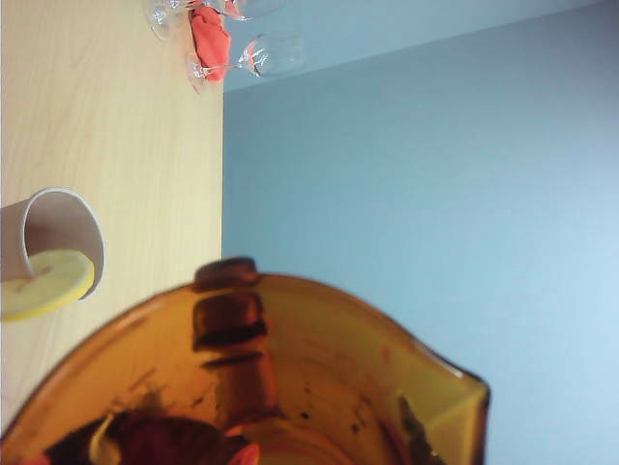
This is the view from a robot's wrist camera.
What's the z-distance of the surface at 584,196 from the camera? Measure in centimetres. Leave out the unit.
183.5

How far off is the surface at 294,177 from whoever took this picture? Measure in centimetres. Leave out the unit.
220.5

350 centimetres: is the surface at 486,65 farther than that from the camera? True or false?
False

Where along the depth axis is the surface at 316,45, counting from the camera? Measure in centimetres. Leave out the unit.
237.2

